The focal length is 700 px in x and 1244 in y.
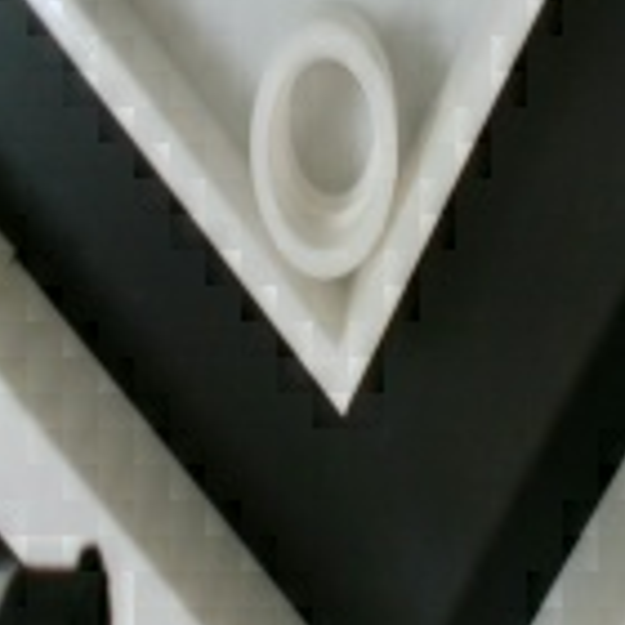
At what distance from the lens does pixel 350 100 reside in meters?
0.18

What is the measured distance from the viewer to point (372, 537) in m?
0.20

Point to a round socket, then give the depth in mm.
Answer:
(328,131), 180 mm

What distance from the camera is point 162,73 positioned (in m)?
0.17

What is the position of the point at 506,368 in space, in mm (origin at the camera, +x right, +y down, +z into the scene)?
(52, 9, 188)

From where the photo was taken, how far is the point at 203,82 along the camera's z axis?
0.18 meters

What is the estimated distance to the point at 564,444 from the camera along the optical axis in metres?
0.19

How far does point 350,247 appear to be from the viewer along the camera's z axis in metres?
0.17

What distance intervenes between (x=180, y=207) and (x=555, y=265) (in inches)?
3.89

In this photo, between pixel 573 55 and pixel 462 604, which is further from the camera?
pixel 462 604

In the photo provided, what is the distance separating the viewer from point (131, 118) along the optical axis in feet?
0.51

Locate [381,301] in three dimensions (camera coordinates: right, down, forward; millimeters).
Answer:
(16, -1, 161)

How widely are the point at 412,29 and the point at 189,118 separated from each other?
5.6cm

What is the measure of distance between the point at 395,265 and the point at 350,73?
0.111 ft

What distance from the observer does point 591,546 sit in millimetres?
190

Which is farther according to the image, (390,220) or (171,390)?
(171,390)

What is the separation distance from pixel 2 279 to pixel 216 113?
0.06 m
